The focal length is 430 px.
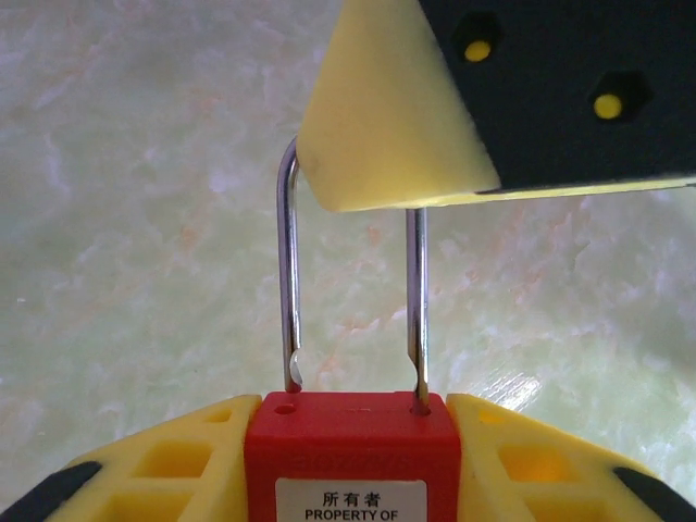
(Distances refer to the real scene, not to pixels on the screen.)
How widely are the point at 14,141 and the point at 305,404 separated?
279mm

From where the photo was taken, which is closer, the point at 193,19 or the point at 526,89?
the point at 526,89

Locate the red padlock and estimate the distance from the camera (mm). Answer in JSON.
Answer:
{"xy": [350, 455], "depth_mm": 73}

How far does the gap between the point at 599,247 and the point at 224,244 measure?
28.4 cm

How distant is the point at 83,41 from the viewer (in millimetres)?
275

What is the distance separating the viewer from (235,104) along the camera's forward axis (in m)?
0.290

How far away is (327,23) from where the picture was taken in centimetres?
31.2

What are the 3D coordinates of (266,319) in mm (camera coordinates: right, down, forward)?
(-52, 38, 275)

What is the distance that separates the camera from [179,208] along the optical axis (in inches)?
10.75

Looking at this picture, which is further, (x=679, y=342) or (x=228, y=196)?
(x=679, y=342)

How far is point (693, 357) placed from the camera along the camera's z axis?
13.33 inches

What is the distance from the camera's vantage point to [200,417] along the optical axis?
0.080 metres

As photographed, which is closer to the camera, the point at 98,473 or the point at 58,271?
the point at 98,473

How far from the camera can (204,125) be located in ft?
0.930

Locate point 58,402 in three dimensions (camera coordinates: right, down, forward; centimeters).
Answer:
(-16.8, 8.2, 24.5)

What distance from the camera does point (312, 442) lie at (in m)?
0.074

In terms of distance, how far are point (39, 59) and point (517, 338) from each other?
37.0cm
